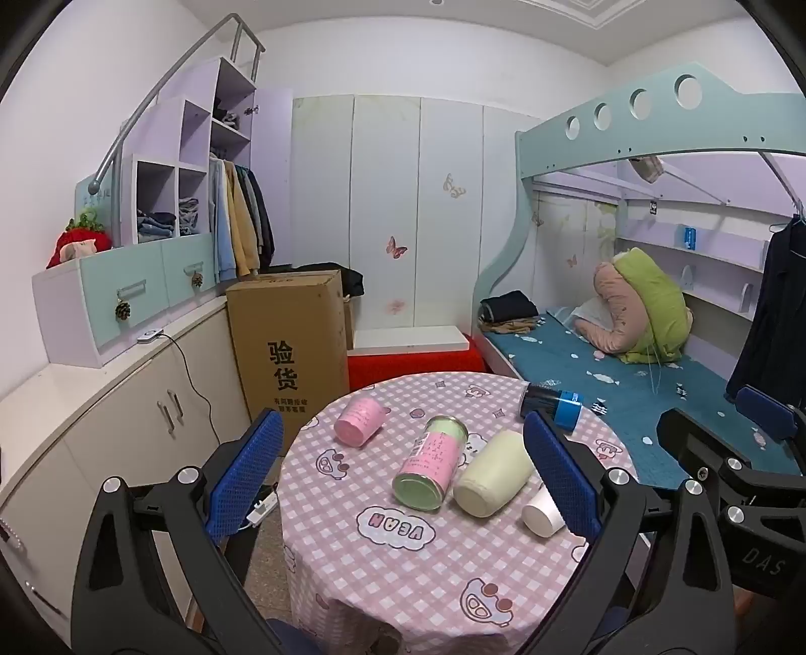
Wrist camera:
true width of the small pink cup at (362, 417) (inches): 2.4
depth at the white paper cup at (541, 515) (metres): 0.276
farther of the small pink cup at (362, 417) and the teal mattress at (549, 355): teal mattress
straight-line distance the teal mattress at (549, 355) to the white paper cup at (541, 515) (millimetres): 1297
